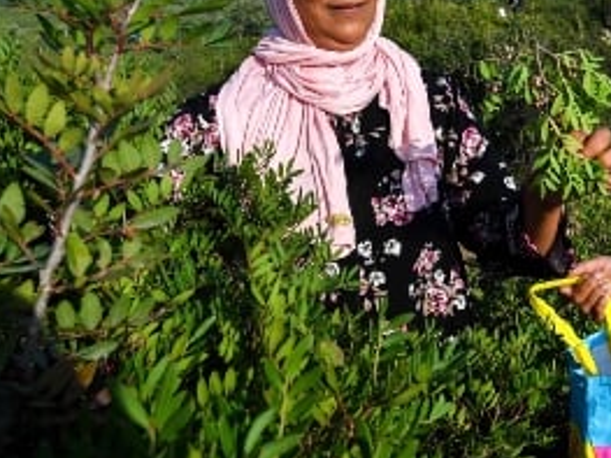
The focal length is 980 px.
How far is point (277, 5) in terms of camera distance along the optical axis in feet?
8.35

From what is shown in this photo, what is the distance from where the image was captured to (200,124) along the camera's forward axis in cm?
242

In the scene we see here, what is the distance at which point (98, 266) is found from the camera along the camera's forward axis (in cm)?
105

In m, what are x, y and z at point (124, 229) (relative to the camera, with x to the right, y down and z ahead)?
(-0.19, 0.00, 1.04)

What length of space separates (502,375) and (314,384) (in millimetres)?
752

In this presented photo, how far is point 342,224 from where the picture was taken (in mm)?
2282

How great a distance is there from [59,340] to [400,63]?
1584 mm

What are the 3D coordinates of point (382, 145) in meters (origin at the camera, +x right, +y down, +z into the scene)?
(0.19, -0.21, 2.42)

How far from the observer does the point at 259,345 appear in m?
1.38

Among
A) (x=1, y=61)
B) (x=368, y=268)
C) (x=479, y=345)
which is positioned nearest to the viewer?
(x=479, y=345)

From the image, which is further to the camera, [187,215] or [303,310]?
[187,215]

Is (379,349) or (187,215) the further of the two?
(187,215)

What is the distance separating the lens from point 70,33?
3.17ft

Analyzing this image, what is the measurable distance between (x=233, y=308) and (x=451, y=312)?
0.94 metres

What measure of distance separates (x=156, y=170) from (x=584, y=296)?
109 centimetres

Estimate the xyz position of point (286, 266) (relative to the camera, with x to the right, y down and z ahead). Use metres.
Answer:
(-0.03, 0.06, 1.63)

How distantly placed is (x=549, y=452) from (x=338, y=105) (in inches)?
37.7

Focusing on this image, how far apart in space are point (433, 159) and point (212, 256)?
757 mm

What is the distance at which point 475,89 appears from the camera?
2503mm

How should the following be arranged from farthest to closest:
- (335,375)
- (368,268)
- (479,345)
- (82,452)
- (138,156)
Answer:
(368,268) > (479,345) > (335,375) > (138,156) > (82,452)

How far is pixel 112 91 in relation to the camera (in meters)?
0.91

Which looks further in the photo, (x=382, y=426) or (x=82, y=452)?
(x=382, y=426)

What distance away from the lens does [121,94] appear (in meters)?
0.88
